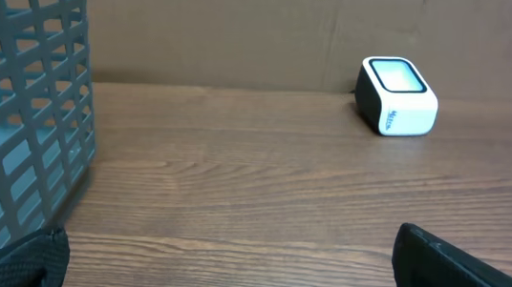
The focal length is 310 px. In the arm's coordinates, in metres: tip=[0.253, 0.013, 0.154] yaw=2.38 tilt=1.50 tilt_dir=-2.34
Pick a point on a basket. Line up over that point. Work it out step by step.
Basket: at (7, 134)
Where the gripper would land: below the picture
Gap right in the picture ≈ -0.144 m
Gap up in the picture ≈ 0.111 m
Picture right, in the arm's axes = (cos(yaw), sin(yaw)) = (cos(2.38), sin(2.38)) = (-0.724, 0.690)
Picture up, in the arm's axes = (-sin(yaw), cos(yaw)) = (-0.690, -0.724)
Move = gap right × picture right + gap up × picture up = -0.144 × (-0.724, 0.690) + 0.111 × (-0.690, -0.724) = (0.028, -0.180) m
Goal = tip + move = (0.253, 0.013) + (0.028, -0.180) = (0.281, -0.167) m
Distance to move = √(0.028² + (-0.180)²) = 0.182 m
Lined up to begin with (within 0.02 m)? 0.182 ≥ 0.02, so no
